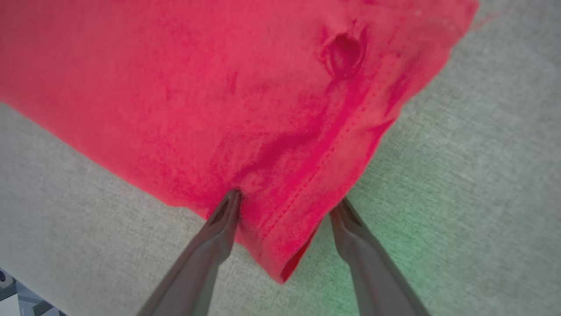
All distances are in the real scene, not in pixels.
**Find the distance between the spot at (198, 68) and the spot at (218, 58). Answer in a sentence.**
Going straight from the spot at (198, 68) to the spot at (218, 58) covers 1.0 cm.

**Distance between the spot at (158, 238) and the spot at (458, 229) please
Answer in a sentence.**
distance from the spot at (158, 238) to the spot at (458, 229) is roughly 14.0 cm

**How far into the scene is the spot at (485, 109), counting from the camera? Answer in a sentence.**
By my estimate, the spot at (485, 109) is 8.3 cm from the camera.

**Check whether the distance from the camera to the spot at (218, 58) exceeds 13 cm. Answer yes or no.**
no

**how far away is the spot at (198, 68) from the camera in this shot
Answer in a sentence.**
The spot at (198, 68) is at a depth of 9.0 cm.

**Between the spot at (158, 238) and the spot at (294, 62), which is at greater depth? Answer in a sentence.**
Of the spot at (158, 238) and the spot at (294, 62), the more remote from the camera is the spot at (158, 238).

